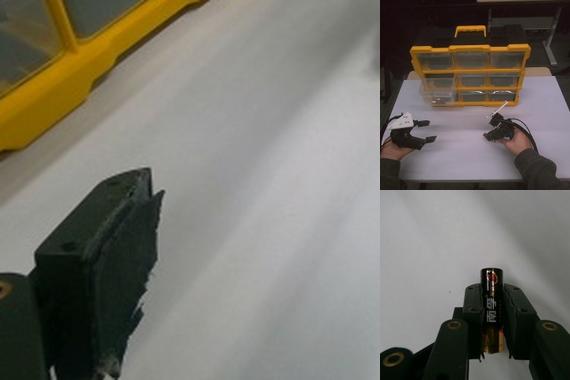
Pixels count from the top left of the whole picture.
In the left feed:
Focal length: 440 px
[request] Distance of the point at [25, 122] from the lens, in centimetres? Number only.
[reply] 25.0
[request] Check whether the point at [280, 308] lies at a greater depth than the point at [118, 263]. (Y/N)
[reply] Y.
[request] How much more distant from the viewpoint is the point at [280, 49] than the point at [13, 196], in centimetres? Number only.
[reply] 5.3
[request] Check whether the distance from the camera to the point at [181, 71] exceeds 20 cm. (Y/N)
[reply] Y.
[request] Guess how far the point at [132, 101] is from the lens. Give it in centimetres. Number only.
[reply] 27.6
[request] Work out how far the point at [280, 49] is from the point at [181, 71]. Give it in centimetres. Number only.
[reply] 7.1
